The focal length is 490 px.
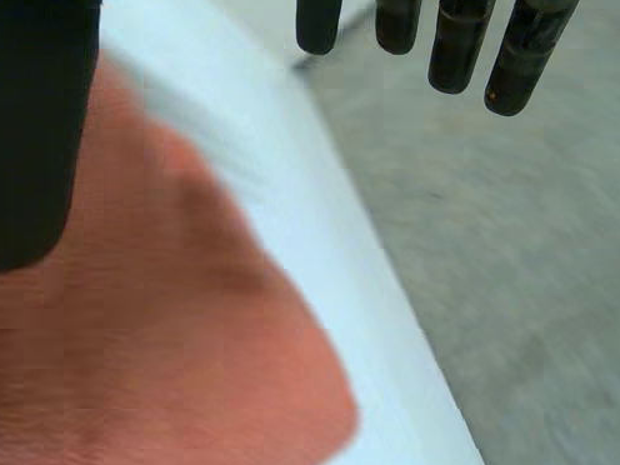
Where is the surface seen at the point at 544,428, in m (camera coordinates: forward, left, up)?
(0.550, -0.259, -0.216)

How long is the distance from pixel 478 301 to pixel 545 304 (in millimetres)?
77

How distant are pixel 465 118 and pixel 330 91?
24.7 cm

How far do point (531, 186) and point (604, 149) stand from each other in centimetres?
9.0

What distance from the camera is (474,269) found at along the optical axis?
0.634 meters

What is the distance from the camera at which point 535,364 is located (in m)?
0.570

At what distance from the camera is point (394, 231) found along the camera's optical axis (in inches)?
27.81

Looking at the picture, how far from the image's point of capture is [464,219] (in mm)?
657

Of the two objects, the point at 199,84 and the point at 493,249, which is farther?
the point at 493,249

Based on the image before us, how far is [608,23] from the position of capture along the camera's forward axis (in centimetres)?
62.0

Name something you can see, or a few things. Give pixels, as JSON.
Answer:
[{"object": "orange cloth", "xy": [93, 391]}]

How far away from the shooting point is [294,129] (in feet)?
2.174

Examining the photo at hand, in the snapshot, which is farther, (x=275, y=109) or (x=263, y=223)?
(x=275, y=109)

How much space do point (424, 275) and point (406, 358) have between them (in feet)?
0.517

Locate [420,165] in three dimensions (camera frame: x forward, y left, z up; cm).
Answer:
(71.1, -15.9, 9.6)

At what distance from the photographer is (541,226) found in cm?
60.4

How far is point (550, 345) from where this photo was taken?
0.567m
